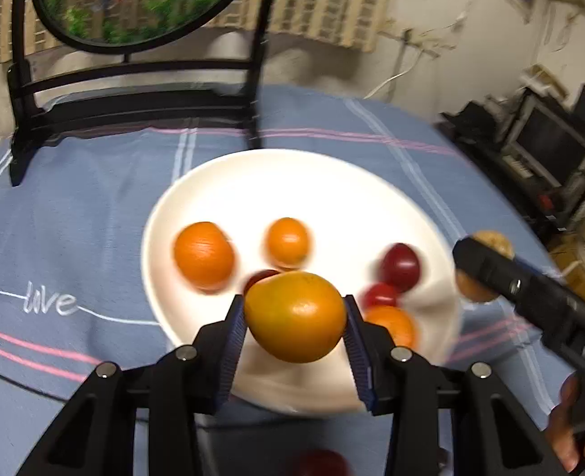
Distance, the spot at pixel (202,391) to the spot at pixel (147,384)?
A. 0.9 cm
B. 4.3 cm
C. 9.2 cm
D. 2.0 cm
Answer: D
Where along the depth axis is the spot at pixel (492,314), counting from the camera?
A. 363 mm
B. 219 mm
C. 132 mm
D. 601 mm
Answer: B
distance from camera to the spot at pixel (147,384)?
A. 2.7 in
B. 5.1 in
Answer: A
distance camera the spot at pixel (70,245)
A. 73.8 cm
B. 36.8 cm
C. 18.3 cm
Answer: C
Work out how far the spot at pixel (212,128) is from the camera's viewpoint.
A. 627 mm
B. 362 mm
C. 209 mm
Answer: B
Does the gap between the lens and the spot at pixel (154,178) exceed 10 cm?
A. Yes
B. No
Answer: A
